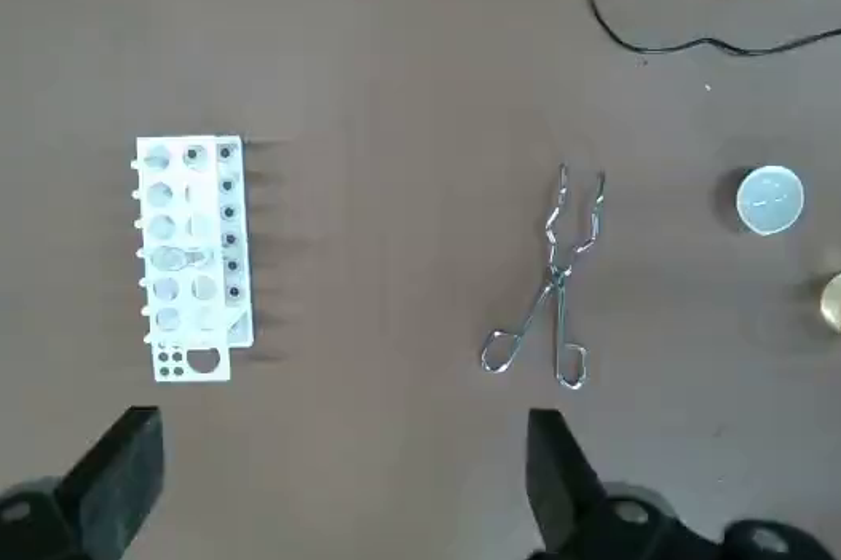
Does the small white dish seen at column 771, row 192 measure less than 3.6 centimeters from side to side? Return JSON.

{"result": false}

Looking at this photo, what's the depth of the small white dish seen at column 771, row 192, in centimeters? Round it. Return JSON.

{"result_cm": 60}

